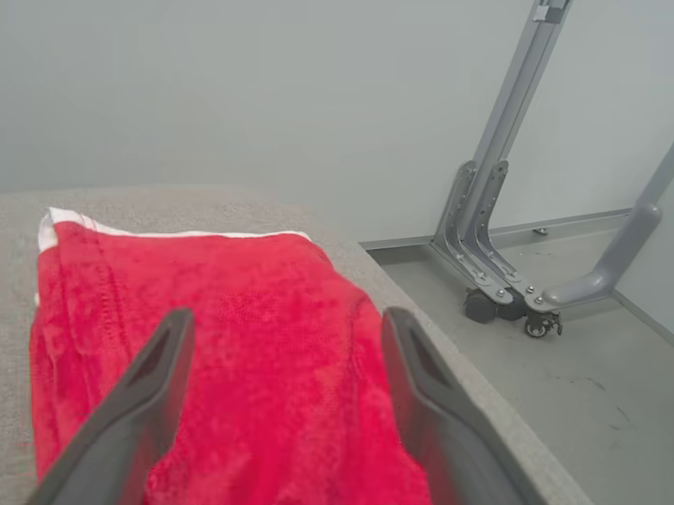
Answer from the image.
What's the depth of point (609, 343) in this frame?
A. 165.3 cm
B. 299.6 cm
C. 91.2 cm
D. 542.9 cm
C
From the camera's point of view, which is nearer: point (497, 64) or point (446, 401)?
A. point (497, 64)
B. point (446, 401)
B
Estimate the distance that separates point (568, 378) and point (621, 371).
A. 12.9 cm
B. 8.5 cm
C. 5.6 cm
A
